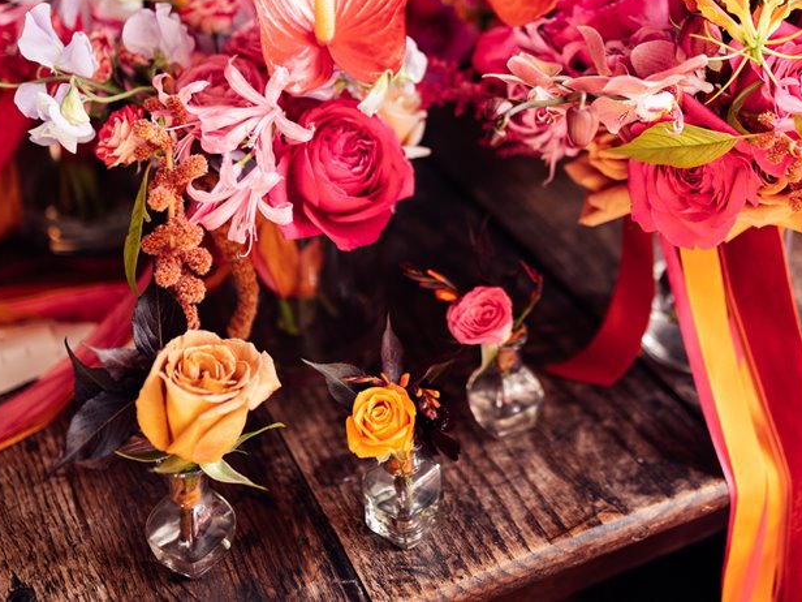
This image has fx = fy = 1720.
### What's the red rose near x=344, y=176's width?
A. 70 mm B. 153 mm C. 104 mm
A. 70 mm

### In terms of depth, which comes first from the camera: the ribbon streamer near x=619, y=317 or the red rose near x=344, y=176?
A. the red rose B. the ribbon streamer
A. the red rose

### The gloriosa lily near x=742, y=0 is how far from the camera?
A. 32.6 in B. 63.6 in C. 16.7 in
A. 32.6 in

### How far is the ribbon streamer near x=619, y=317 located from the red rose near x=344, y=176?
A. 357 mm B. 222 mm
B. 222 mm

